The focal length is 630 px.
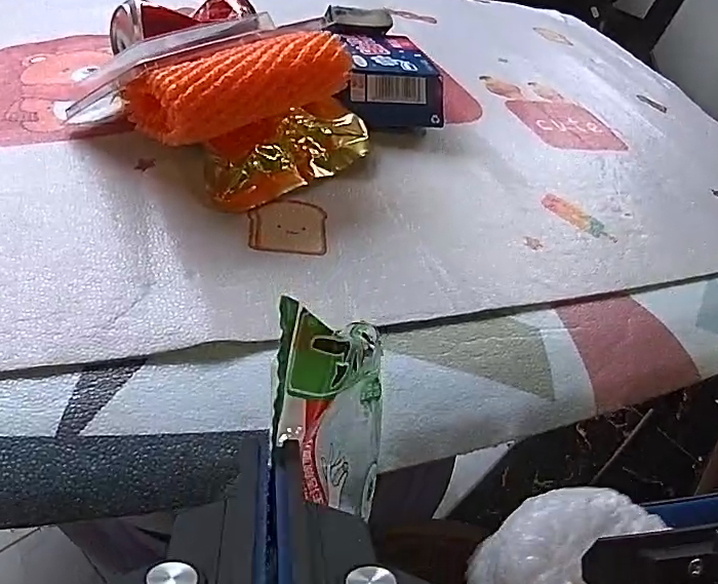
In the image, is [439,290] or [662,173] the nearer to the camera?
[439,290]

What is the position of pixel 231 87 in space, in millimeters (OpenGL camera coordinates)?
(-61, 100, -293)

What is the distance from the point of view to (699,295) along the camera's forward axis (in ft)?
1.164

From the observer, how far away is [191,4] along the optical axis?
22.18 inches

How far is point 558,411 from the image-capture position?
27.9cm

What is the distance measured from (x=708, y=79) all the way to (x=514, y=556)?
5.450 feet

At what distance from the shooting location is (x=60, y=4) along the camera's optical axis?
1.710 feet

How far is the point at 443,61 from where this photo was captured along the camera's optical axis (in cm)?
54.3

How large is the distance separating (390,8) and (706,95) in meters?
1.225

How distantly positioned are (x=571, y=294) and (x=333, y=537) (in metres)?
0.262

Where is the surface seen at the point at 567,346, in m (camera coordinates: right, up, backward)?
(0.104, -0.026, -0.301)

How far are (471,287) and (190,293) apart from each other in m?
0.137

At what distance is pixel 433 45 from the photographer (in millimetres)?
567

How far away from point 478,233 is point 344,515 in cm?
26.5

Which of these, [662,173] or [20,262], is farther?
[662,173]

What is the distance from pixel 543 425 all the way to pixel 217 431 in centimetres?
14.5

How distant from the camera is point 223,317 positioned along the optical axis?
265 mm

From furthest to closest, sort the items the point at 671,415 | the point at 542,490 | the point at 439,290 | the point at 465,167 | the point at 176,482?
the point at 671,415 > the point at 542,490 > the point at 465,167 > the point at 439,290 > the point at 176,482

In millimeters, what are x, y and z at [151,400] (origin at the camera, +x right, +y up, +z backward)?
(-79, -42, -230)

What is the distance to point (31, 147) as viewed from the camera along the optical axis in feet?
1.092

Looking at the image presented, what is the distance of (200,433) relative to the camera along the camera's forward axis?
227 millimetres

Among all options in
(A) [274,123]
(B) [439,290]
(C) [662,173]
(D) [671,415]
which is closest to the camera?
(B) [439,290]

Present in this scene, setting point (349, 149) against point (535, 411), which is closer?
point (535, 411)
